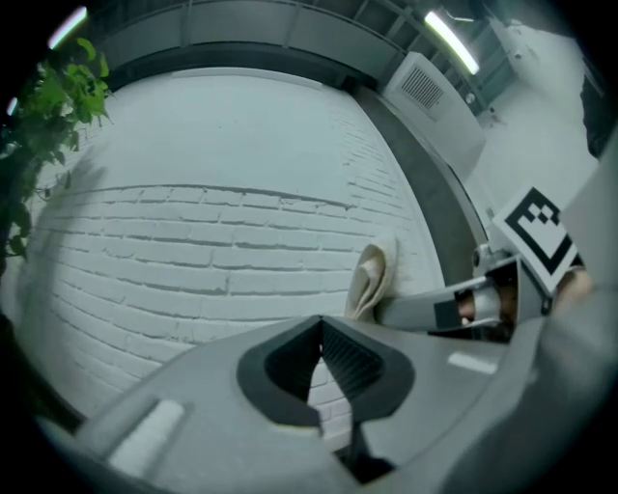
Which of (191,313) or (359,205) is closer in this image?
(191,313)

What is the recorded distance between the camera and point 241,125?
20.65 inches

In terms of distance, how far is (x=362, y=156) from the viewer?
28.34 inches

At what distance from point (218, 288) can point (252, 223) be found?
196mm

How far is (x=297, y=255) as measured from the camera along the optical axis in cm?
40.4

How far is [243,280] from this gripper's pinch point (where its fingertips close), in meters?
0.288

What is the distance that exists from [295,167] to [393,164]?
695 mm

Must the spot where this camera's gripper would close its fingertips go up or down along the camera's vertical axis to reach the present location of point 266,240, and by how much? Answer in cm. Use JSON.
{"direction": "up", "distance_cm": 6.5}

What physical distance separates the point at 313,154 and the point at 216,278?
1.967ft

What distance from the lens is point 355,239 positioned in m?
0.491

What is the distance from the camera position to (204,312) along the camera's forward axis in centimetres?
27.5

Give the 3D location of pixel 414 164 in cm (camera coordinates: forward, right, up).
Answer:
(68.3, 59.7, 47.2)

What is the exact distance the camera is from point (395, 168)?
2.602 feet

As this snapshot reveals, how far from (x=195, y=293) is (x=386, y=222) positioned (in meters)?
0.702

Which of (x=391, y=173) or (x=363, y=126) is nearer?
(x=391, y=173)

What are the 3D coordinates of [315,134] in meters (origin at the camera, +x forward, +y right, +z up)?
(0.657, 0.014, 0.581)

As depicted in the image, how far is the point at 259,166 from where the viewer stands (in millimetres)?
468

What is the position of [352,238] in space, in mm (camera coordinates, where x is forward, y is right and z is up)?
(489, 139, 21)

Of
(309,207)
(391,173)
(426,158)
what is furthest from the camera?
(391,173)

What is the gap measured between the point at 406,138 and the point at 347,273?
962 mm

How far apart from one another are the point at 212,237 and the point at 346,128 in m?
1.017

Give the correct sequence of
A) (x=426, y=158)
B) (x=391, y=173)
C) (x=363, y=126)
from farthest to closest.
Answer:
(x=363, y=126) > (x=391, y=173) > (x=426, y=158)

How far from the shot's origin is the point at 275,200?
44.4 cm

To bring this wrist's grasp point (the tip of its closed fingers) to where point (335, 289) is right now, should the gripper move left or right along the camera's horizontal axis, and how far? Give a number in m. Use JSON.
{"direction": "right", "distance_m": 0.058}

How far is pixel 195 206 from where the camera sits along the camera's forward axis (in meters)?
0.349

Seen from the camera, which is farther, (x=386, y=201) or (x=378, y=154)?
(x=378, y=154)

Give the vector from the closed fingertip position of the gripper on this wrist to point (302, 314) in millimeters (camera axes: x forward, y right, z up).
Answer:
(241, -33, -124)
